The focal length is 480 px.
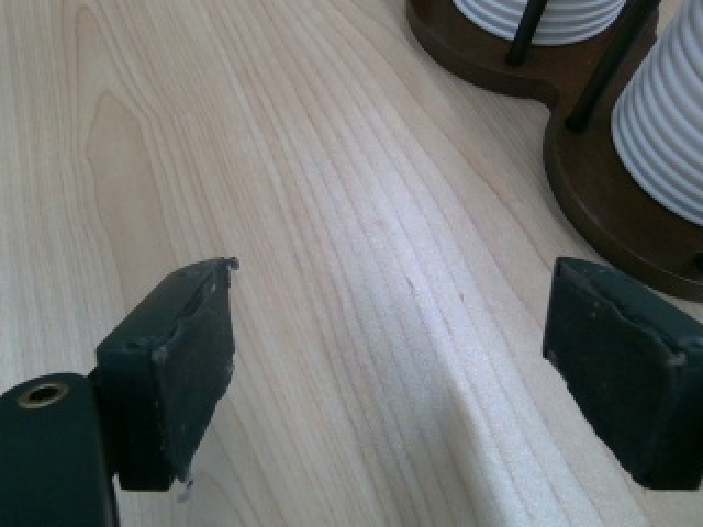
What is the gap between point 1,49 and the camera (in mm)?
211

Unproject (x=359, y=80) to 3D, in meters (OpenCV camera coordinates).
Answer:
(0.003, -0.077, 0.201)

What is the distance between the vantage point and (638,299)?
79 mm

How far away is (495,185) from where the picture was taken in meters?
0.177

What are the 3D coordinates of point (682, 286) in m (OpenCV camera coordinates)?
(0.105, 0.007, 0.151)

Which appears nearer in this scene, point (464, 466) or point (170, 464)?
point (170, 464)

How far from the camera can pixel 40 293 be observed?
16.0cm

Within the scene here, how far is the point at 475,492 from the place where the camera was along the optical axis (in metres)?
0.132

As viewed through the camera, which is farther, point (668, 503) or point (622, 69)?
point (622, 69)

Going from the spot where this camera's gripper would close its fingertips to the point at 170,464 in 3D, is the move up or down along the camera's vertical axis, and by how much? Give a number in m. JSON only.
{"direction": "down", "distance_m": 0.023}

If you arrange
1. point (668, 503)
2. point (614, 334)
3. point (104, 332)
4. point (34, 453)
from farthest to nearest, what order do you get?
1. point (104, 332)
2. point (668, 503)
3. point (614, 334)
4. point (34, 453)

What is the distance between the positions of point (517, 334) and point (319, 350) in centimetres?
6.3

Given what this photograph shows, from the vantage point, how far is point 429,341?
152mm

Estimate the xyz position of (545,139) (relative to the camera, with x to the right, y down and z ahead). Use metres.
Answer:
(0.073, -0.047, 0.179)

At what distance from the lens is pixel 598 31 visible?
0.192 m

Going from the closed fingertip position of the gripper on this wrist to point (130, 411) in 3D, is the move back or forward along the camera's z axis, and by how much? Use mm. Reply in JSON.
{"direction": "back", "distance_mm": 45}

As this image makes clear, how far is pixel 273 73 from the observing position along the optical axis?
20.3 cm

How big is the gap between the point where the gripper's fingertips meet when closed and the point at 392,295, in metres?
0.046

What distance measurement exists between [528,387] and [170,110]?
0.557 ft

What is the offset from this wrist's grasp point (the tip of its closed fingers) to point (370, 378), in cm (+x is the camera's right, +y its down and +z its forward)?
(-0.3, 2.9, 3.4)

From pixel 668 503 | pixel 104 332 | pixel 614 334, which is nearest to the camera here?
pixel 614 334

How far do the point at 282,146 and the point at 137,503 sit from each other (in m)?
0.128

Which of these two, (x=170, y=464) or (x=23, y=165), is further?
(x=23, y=165)

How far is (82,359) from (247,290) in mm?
55

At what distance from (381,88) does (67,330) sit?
0.148 m

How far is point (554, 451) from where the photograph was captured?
0.449ft

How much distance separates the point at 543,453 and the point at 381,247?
81mm
